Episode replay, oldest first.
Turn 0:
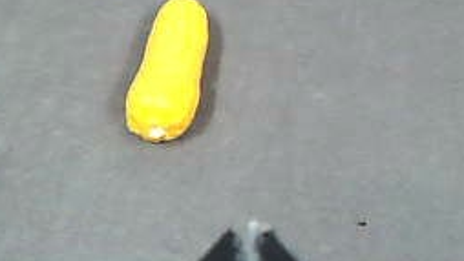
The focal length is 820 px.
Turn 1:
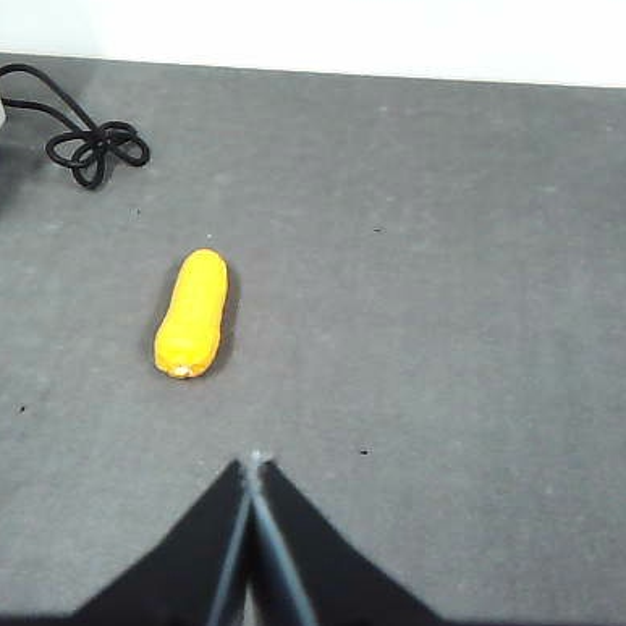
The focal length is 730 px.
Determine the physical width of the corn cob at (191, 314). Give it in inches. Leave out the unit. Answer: 1.8
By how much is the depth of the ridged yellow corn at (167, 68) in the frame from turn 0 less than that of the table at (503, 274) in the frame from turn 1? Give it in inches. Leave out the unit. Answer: 3.3
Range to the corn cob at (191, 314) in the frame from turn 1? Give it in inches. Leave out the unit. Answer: 21.2
